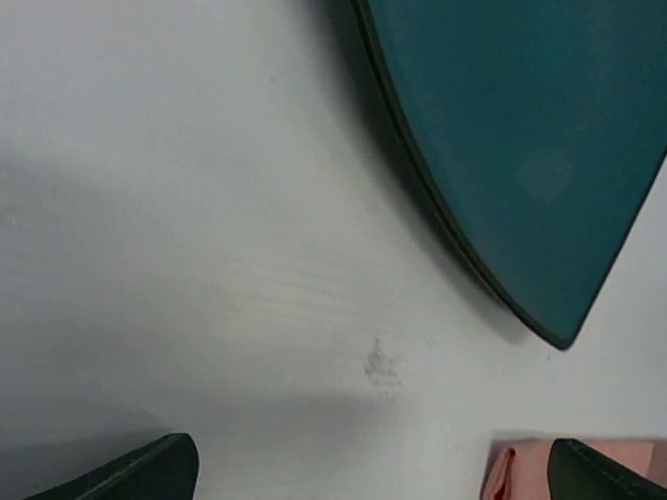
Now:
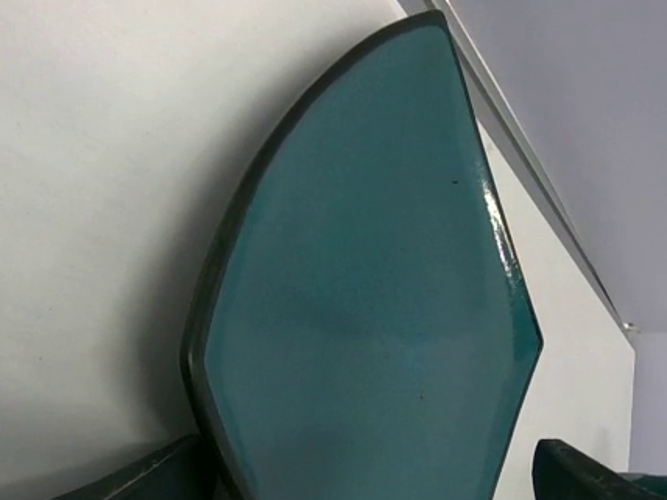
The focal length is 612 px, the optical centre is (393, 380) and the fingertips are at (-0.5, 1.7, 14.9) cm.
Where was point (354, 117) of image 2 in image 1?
out of view
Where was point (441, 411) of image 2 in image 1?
[575, 120]
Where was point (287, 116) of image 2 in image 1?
out of view
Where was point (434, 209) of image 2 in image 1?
out of view
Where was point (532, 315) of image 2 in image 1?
out of view
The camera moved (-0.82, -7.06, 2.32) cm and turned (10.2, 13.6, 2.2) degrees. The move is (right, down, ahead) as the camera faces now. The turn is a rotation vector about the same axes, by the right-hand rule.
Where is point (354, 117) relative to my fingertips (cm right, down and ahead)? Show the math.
Match in image 1: out of view, so can't triangulate
Depth ≈ 17.3 cm
Right of the camera = (x - centre x) × depth / focal length = (354 - 393) × 17.3 / 612 = -1.1 cm
Down from the camera = (y - centre y) × depth / focal length = (117 - 380) × 17.3 / 612 = -7.4 cm
Offset = (right, down, depth) - fingertips = (-1.1, -7.4, 17.3) - (-0.5, 1.7, 14.9) = (-0.6, -9.1, 2.4) cm
Would closing now pinch that exact spot? no
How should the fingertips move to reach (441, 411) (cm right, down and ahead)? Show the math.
Match in image 1: (575, 120)
Lens distortion: small
Without the rotation = (575, 120) rotated by (-10.2, -13.6, -2.2) degrees = (412, 245)
Disparity in y = 245 - 411 = -166 px
Pixels from centre = 245 - 380 = -135 px
Depth = (focal length × move down - pixels from centre × move ahead) / disparity = (612 × (-7.06) - (-135) × 2.32) / (-166) = (-4320.72 - (-313.2)) / (-166) = -4007.52 / (-166) = 24.1 cm
Right of the camera = (x - centre x) × depth / focal length = (441 - 393) × 24.1 / 612 = 1.9 cm
Down from the camera = (y - centre y) × depth / focal length = (411 - 380) × 24.1 / 612 = 1.2 cm
Offset = (right, down, depth) - fingertips = (1.9, 1.2, 24.1) - (-0.5, 1.7, 14.9) = (2.4, -0.5, 9.2) cm
Would closing now pinch that exact spot? no
